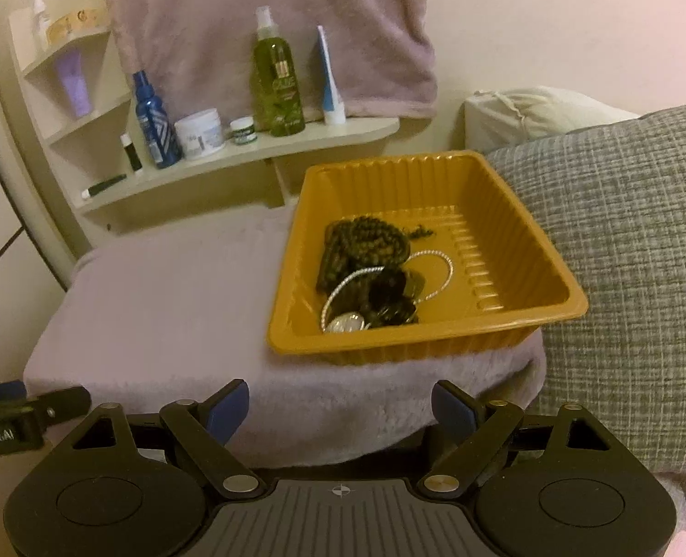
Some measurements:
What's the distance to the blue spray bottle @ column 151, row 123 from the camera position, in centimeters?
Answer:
About 37.7 centimeters.
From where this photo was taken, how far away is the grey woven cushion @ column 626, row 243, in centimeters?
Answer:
About 21.5 centimeters.
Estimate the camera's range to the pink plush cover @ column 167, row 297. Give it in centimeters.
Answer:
About 34.9 centimeters.
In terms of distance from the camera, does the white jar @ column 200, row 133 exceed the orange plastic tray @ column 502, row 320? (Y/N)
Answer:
Y.
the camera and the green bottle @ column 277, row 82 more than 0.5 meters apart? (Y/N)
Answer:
N.
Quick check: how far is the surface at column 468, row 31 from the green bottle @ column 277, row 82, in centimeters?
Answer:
About 29.0 centimeters.
